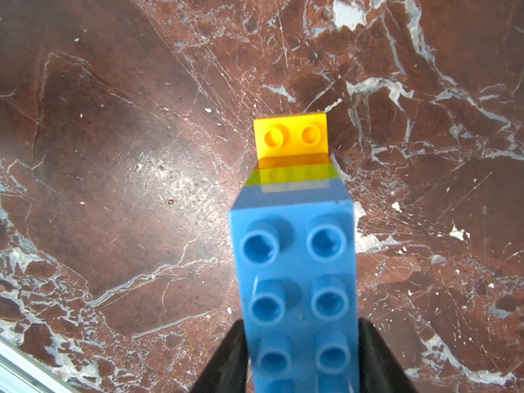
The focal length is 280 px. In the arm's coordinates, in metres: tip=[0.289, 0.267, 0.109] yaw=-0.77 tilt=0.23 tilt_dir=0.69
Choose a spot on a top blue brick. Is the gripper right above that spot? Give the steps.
Top blue brick: pixel (291, 228)
Spot straight below the gripper: (302, 332)
Error right in the image ≈ -0.003 m
Error up in the image ≈ 0.043 m
Image right, in the arm's axes = (cos(yaw), sin(yaw)) = (cos(-0.77), sin(-0.77)) = (0.718, -0.696)
Image up, in the arm's axes = (-sin(yaw), cos(yaw)) = (0.696, 0.718)
Move = error right × image right + error up × image up = -0.003 × (0.718, -0.696) + 0.043 × (0.696, 0.718) = (0.028, 0.033) m
Goal = tip + move = (0.289, 0.267) + (0.028, 0.033) = (0.317, 0.300) m
Length of the move = √(0.028² + 0.033²) = 0.043 m
Lined up (within 0.02 m)? 0.043 ≥ 0.02, so no
